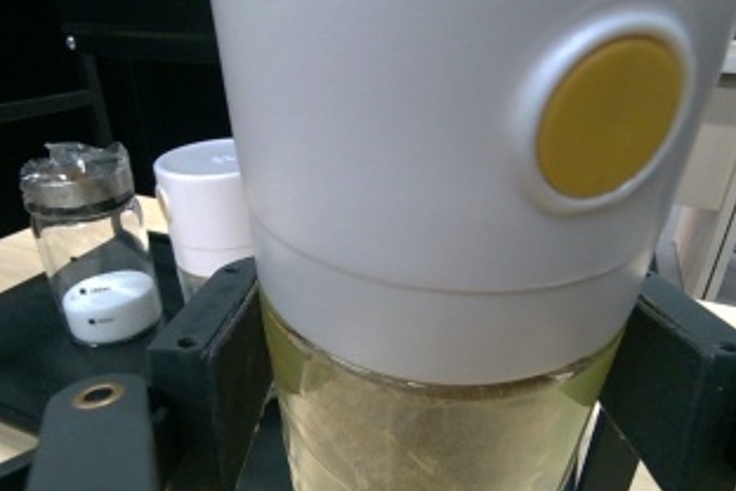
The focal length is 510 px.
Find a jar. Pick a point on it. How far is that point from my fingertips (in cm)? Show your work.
Where the fingertips would meet: at (421, 285), depth ~ 11.2 cm
Jar: at (81, 204), depth ~ 27.5 cm
Forward = object depth - fingertip depth = 27.5 - 11.2 = 16.3 cm
Right of the fingertips ~ -17.1 cm
Down from the fingertips ~ -3.4 cm
Distance = sqrt(forward**2 + right**2 + down**2) = sqrt(16.3**2 + (-17.1)**2 + (-3.4)**2) = 23.9 cm
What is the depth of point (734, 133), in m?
1.292
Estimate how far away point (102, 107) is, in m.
0.405
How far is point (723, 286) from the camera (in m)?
1.586
